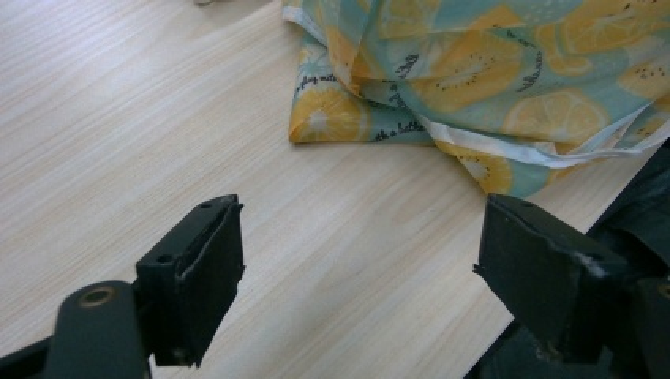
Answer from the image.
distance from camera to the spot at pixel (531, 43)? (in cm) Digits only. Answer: 13.8
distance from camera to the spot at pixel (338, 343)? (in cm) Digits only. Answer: 14.5
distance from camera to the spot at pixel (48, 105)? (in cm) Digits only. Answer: 19.7
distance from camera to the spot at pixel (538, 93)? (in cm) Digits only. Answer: 15.9
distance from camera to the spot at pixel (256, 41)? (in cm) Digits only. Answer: 21.6
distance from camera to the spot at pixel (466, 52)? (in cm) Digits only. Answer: 13.8
